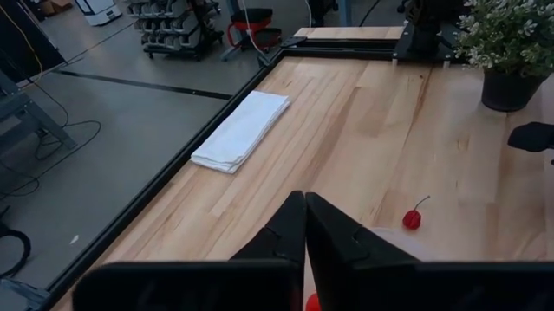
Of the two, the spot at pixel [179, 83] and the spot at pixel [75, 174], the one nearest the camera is the spot at pixel [75, 174].
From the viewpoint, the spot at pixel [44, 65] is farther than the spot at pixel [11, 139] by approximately 5.2 feet.
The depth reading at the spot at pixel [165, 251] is 1.5 feet.
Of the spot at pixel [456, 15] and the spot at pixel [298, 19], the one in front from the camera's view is the spot at pixel [456, 15].
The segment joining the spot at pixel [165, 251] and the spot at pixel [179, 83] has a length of 9.2 feet.
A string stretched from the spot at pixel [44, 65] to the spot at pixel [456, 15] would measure 17.0 feet.
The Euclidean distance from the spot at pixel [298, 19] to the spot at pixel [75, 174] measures 8.9 feet.
